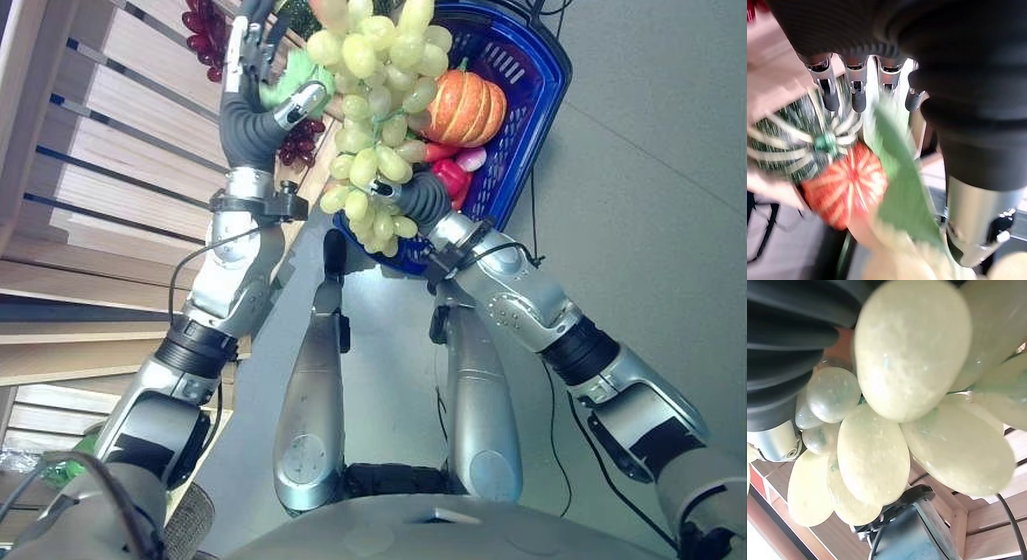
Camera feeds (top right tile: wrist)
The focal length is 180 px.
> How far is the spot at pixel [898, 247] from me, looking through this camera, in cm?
14 cm
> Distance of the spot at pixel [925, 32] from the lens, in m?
0.05 m
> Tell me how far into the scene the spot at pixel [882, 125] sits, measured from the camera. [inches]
6 in
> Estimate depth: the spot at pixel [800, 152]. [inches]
10 in
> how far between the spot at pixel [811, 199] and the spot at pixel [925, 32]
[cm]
41 cm
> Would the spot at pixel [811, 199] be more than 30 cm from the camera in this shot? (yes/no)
Yes
